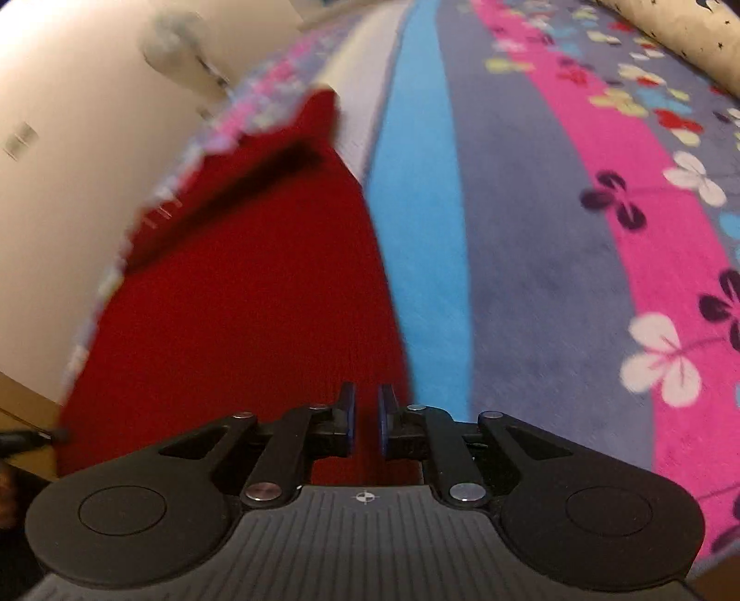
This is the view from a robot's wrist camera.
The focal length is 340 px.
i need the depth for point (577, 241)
21.9 centimeters
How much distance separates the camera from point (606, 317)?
18.5 centimeters
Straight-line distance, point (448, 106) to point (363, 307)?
30.8 centimeters
